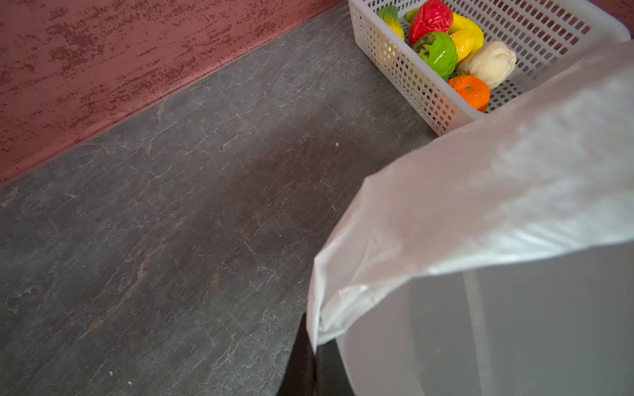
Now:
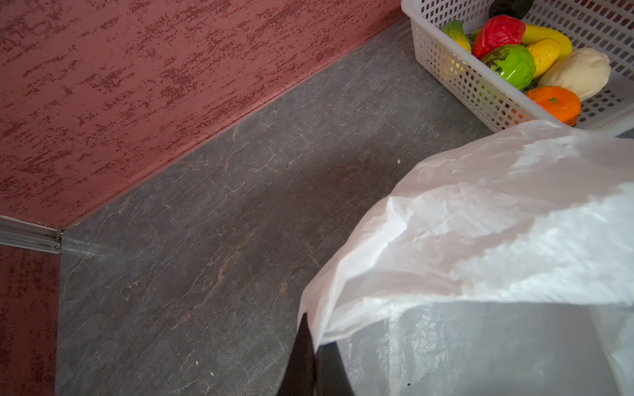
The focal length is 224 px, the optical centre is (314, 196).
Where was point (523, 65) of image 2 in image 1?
[447, 51]
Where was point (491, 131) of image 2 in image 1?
[420, 116]
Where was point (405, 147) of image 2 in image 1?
[343, 130]
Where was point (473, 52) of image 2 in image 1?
[406, 38]
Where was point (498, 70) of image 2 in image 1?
[426, 54]
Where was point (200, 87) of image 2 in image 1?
[109, 52]
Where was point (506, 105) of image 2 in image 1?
[431, 91]
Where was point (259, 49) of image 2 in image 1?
[184, 14]
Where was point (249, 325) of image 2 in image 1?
[176, 323]
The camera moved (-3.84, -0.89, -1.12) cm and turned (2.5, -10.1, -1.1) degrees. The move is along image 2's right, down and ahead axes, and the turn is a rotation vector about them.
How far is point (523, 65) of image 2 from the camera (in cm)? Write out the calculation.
Match in image 1: (447, 51)
Lens distortion: small, but non-square pixels can throw off triangulation
Estimated depth: about 32.1 cm
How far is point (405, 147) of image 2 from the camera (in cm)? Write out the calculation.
Match in image 1: (343, 130)
Lens distortion: small
With the camera's turn undone = (343, 130) rotated by (-2.5, 10.1, 1.1) degrees = (385, 139)
Parallax in x = 385 - 405 = -20 px
Pixels from centre = 385 - 314 = 71 px
Depth = (focal length * move right - pixels from centre * move ahead) / parallax = (224 * (-3.84) - 71 * (-1.12)) / (-20) = (-860.16 - (-79.52)) / (-20) = -780.64 / (-20) = 39.0 cm
